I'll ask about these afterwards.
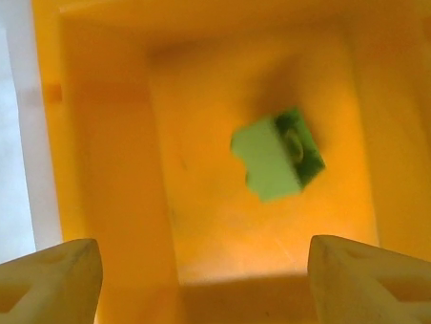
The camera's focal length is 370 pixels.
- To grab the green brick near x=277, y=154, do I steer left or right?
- With the gripper as reference, the green brick near x=277, y=154 sits to the right.
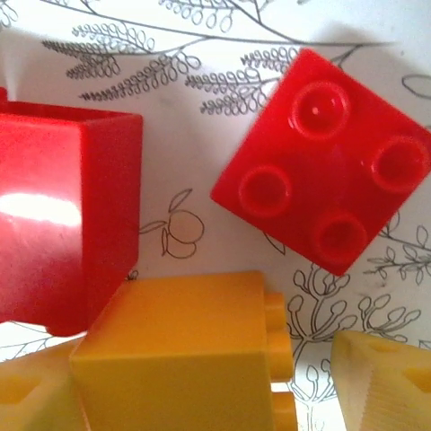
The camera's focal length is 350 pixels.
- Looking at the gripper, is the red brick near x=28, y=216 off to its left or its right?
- To bring the tool in line with the red brick near x=28, y=216, nudge it left.
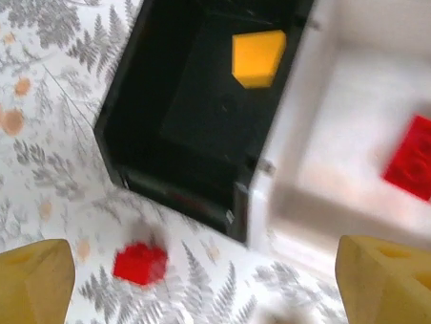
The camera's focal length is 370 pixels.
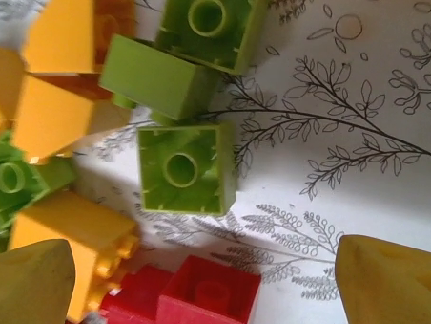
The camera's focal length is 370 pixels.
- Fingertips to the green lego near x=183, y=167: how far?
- Distance from the fingertips to the green lego near x=183, y=167: 0.048m.
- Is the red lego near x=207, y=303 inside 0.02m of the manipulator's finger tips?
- no
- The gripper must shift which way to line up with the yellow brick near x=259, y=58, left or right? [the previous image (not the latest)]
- Aligning the TCP with the yellow brick near x=259, y=58 requires a shift to the right.
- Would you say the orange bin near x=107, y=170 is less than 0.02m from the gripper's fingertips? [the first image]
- no
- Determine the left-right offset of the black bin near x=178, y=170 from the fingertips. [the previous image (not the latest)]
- To be in line with the black bin near x=178, y=170, the fingertips should slide 0.018m to the left.
